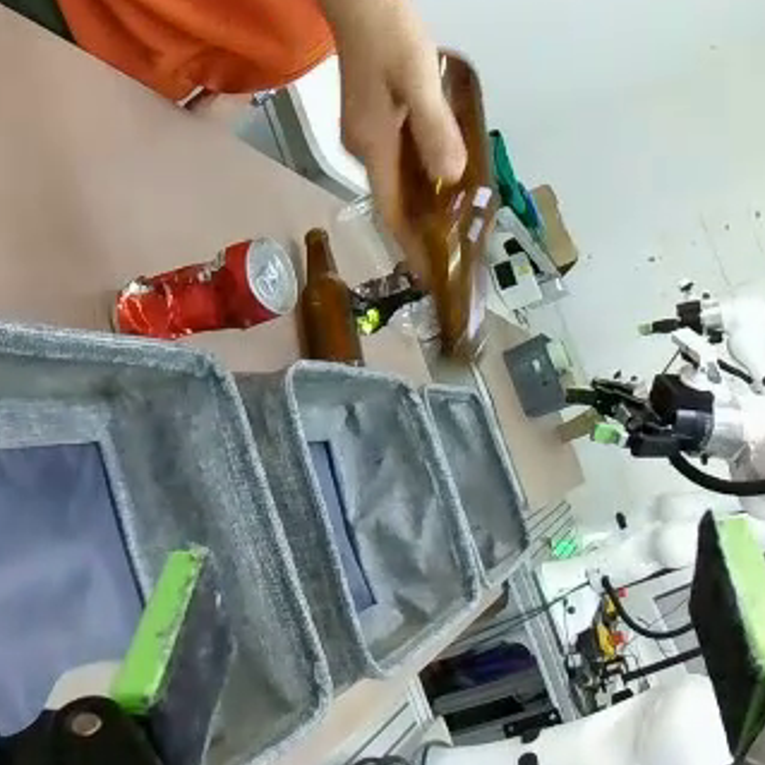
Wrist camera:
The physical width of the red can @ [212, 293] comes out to 4.4 centimeters.
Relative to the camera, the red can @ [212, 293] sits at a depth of 54.9 centimeters.
